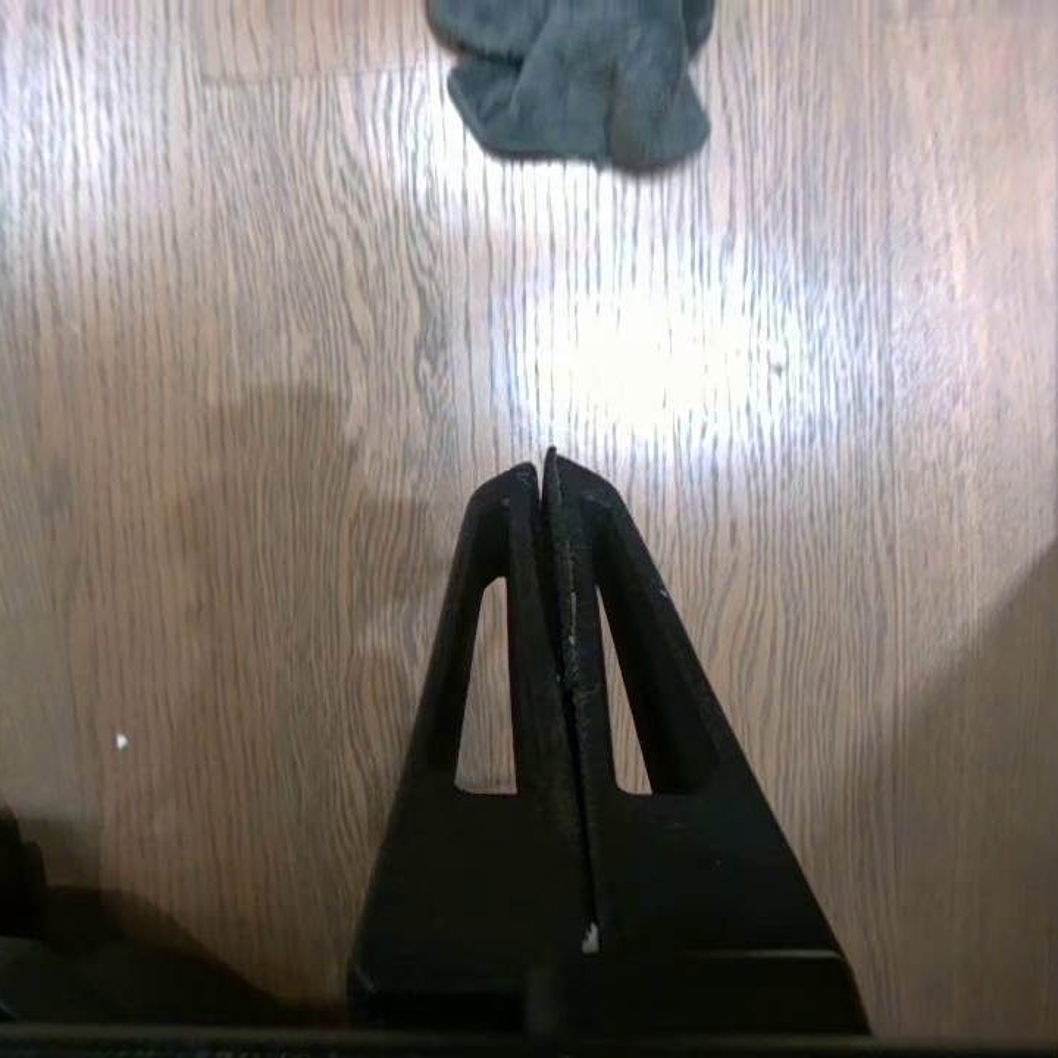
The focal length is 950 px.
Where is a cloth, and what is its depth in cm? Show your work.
Location: (570, 85)
Opposite edges: (448, 85), (692, 85)
Apparent size = 692 − 448 = 244 px
Physical size ≈ 13.4 cm
Depth = focal length × physical size ÷ apparent size = 950 × 13.4 ÷ 244 = 52.2 cm
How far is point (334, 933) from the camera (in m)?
0.585
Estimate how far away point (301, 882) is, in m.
0.586
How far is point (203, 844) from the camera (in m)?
0.585
